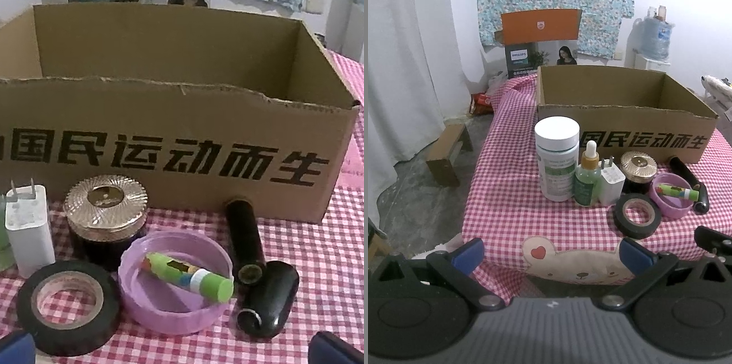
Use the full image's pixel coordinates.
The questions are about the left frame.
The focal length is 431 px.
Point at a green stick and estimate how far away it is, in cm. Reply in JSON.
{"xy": [189, 275], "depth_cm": 26.4}
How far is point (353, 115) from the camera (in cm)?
27.5
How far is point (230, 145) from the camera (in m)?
0.303
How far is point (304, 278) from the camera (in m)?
0.305
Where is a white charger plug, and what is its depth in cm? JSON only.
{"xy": [29, 228], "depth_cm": 26.5}
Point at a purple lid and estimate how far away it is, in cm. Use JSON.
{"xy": [169, 317], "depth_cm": 25.3}
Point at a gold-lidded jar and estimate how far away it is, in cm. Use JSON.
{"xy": [107, 217], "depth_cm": 28.0}
